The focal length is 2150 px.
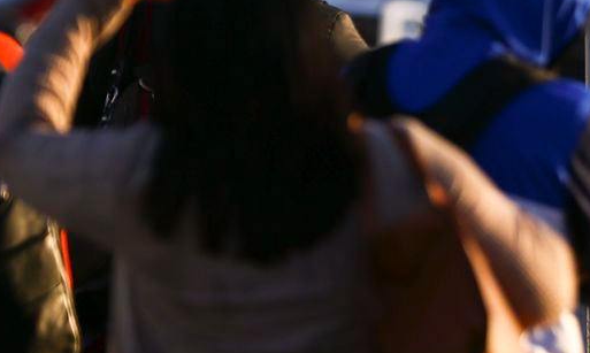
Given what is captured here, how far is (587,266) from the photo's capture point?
300cm

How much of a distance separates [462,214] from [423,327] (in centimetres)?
17

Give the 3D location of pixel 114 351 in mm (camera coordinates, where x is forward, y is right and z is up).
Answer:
(2985, -251, -243)

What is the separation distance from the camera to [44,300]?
10.7 feet

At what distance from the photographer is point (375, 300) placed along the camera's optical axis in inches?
105

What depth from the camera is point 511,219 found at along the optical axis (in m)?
2.78

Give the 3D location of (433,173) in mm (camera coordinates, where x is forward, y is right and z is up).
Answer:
(2690, 173, 4)

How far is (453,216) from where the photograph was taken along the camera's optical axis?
2.67 m

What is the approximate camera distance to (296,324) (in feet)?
8.85

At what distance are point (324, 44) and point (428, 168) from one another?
21 centimetres

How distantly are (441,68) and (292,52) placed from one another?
451mm

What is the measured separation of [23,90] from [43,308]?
15.8 inches

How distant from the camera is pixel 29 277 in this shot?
128 inches

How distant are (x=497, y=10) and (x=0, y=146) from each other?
746 mm

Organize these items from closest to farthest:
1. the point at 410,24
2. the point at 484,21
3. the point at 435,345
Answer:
the point at 435,345, the point at 484,21, the point at 410,24

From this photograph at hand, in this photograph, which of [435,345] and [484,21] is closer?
[435,345]

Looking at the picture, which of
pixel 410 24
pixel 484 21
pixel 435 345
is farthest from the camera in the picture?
pixel 410 24

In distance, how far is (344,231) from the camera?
2.69m

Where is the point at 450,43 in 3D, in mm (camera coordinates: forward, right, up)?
(3122, 226, 194)

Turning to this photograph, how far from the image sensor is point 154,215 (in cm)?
273

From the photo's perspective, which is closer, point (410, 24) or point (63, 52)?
point (63, 52)

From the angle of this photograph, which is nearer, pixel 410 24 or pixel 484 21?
pixel 484 21

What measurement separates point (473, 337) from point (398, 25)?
1420 centimetres
